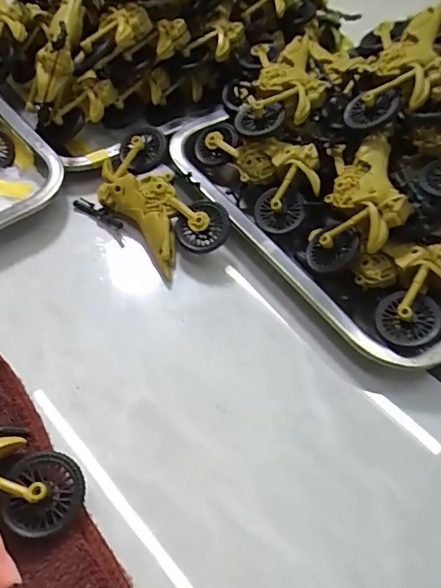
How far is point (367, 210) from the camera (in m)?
0.29
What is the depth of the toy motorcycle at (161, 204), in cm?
33.7
